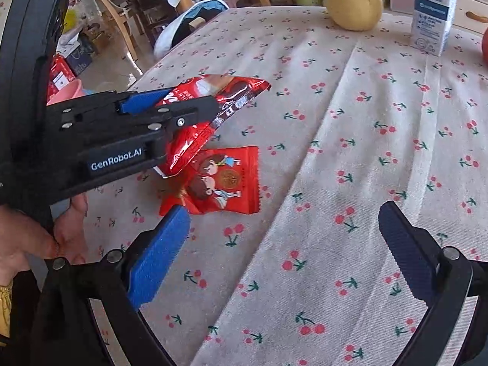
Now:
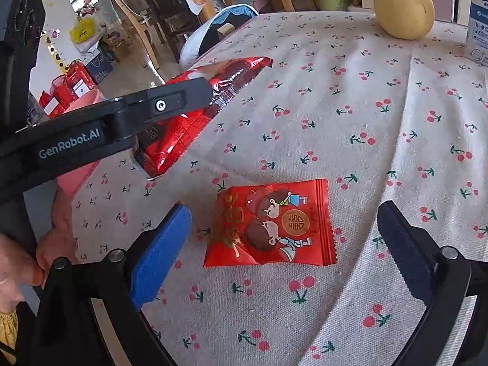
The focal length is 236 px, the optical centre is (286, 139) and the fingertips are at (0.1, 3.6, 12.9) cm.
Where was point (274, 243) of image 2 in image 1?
[210, 193]
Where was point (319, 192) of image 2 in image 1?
[250, 156]
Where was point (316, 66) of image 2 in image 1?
[267, 55]
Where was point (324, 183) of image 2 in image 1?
[255, 149]
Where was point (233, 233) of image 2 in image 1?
[181, 187]
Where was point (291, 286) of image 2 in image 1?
[225, 232]
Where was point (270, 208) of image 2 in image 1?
[209, 167]
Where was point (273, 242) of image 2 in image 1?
[210, 193]
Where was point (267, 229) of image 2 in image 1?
[205, 182]
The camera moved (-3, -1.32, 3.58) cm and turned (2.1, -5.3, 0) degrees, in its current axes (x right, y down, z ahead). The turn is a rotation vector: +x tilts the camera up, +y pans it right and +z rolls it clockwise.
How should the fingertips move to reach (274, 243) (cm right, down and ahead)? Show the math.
In image 1: (210, 193)
Lens distortion: too large to triangulate
Depth by eye ~ 11.5 cm
Right of the camera ~ -0.6 cm
Down from the camera ~ 5.4 cm
Offset = (right, down, depth) - fingertips = (-0.6, 5.4, 11.5) - (0.1, 3.6, 12.9) = (-0.7, 1.8, -1.4) cm
Is that point where the fingertips would close? maybe
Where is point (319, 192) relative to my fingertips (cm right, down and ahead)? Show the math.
In image 1: (250, 156)
Lens distortion: small
With the camera's turn undone = (250, 156) rotated by (-2.1, 5.3, 0) degrees = (272, 165)
Shift in x = 272 - 319 = -47 px
Pixels from centre = 272 - 286 = -14 px
Depth = (focal length * move right - pixels from centre * move ahead) / shift = (236 * (-3) - (-14) * 3.58) / (-47) = (-708 - (-50.12)) / (-47) = -657.88 / (-47) = 14.0 cm
Right of the camera = (x - centre x) * depth / focal length = (319 - 286) * 14.0 / 236 = 2.0 cm
Down from the camera = (y - centre y) * depth / focal length = (192 - 139) * 14.0 / 236 = 3.1 cm
Offset = (right, down, depth) - fingertips = (2.0, 3.1, 14.0) - (0.1, 3.6, 12.9) = (1.9, -0.5, 1.1) cm
Is that point where the fingertips would close? maybe
